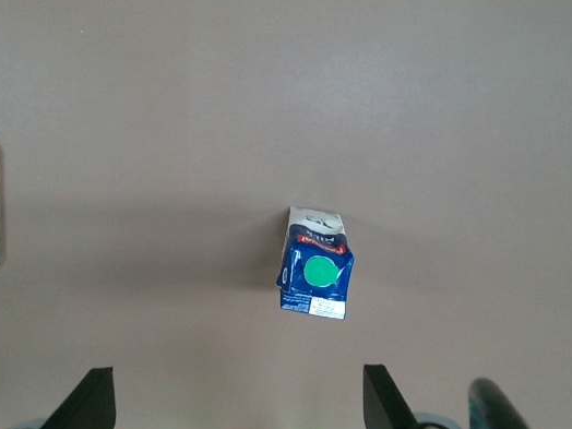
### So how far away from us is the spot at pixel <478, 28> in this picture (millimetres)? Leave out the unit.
592

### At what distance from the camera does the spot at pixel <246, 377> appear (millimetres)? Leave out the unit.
684

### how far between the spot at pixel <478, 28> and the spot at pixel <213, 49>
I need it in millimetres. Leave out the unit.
368

